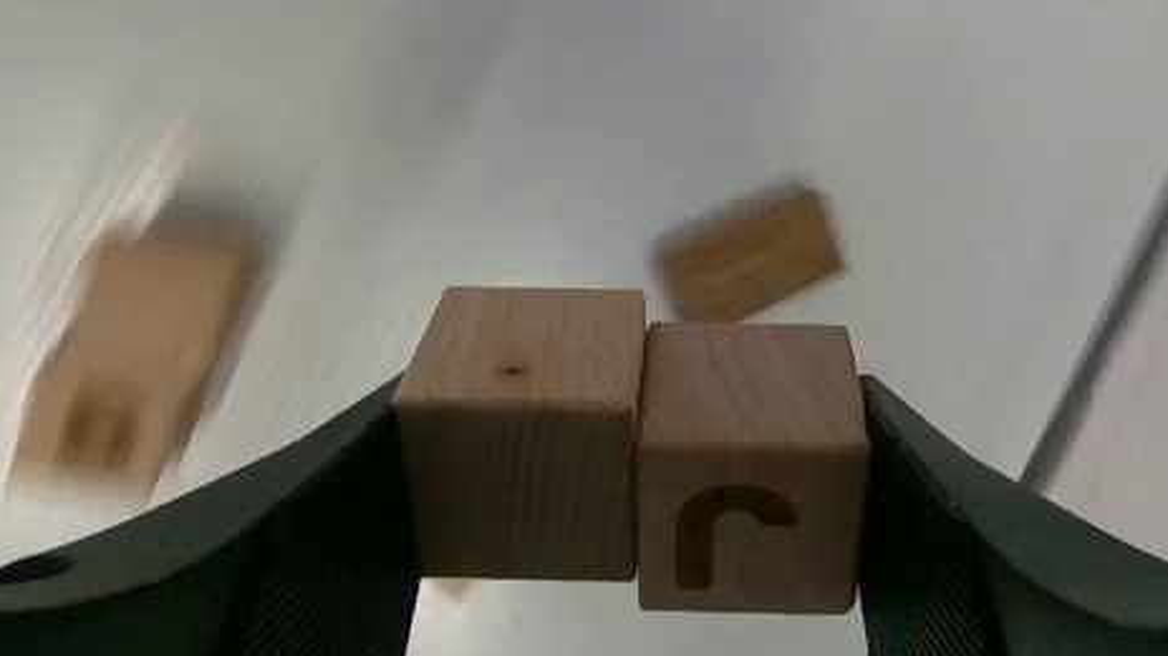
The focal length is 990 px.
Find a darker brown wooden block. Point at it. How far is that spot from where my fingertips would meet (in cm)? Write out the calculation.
Where the fingertips would meet: at (640, 384), depth ~ 14.9 cm
Darker brown wooden block: at (518, 392), depth ~ 12.1 cm
Ahead = object depth - fingertip depth = 12.1 - 14.9 = -2.8 cm
Right of the fingertips ~ -1.4 cm
Down from the fingertips ~ -0.2 cm
Total distance = sqrt(ahead**2 + right**2 + down**2) = sqrt((-2.8)**2 + (-1.4)**2 + (-0.2)**2) = 3.1 cm
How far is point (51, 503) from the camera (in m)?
0.28
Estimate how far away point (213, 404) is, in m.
0.29
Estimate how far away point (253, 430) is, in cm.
29.6
